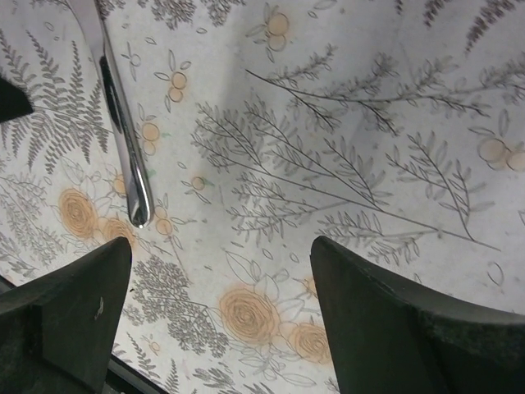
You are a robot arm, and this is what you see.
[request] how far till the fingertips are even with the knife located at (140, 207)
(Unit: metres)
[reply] 0.065 m
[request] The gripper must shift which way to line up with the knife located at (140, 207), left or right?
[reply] left
